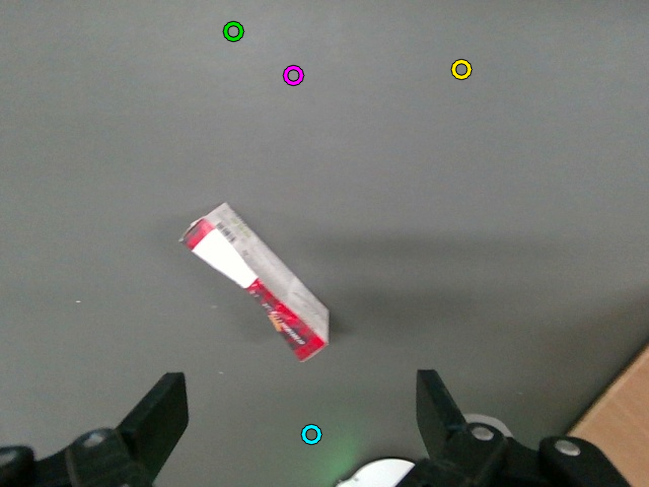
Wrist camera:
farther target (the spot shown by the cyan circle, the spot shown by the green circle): The spot shown by the cyan circle.
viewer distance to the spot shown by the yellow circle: 476 mm.
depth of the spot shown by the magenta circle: 483 mm.
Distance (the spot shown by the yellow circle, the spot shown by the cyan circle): 585 mm.
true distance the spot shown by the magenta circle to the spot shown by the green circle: 86 mm.
